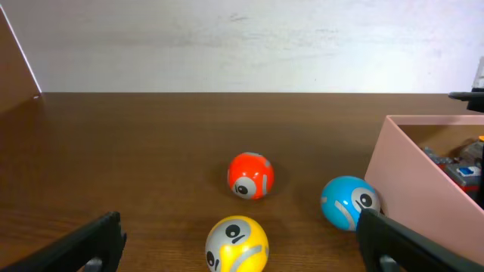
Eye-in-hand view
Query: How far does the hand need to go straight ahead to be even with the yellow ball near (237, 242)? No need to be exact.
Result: 0.07 m from the fingertips.
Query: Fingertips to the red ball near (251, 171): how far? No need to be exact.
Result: About 0.20 m straight-line.
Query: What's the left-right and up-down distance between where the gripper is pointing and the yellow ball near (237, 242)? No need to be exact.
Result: 0.00 m left and 0.10 m down to line up with the yellow ball near (237, 242).
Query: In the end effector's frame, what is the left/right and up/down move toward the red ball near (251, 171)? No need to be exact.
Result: The in-plane displacement from the gripper axis to the red ball near (251, 171) amounts to 0.01 m right and 0.09 m down.
